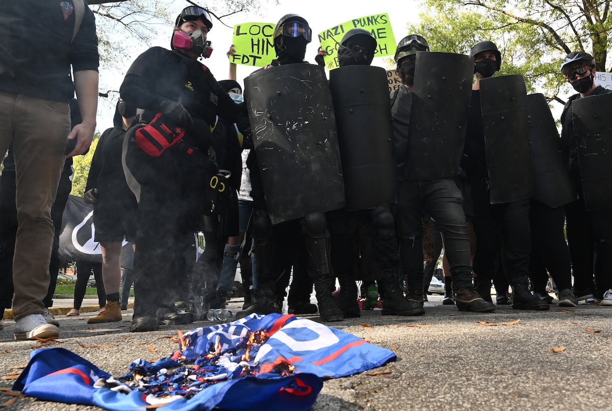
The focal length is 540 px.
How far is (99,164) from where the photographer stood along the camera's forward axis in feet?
15.9

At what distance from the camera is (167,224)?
3590 mm

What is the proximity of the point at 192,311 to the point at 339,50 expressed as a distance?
2.23 m

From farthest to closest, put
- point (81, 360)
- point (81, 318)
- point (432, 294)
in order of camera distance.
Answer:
point (432, 294) → point (81, 318) → point (81, 360)

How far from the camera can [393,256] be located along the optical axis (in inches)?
155

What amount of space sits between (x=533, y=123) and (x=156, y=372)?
3768mm

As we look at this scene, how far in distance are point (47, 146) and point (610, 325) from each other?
320 cm

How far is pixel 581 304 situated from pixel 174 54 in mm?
3938

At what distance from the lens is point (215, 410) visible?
4.65 feet

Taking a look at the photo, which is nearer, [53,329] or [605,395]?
[605,395]

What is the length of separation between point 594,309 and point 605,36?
11471mm

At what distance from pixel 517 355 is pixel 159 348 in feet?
4.85

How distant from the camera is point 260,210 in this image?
3849mm

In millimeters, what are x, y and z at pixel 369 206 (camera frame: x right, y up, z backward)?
(440, -3, -3764)

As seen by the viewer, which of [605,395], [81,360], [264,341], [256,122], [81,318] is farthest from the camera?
[81,318]

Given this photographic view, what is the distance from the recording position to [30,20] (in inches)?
117

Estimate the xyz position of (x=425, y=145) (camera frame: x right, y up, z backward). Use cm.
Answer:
(88, 44, -394)

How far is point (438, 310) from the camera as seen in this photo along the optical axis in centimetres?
443

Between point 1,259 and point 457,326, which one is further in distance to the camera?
point 1,259

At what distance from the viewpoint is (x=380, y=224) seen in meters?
3.91

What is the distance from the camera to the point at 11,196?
377 centimetres

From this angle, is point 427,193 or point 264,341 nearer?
point 264,341

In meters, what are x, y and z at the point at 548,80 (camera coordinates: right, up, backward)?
(7.42, 3.81, -16.31)
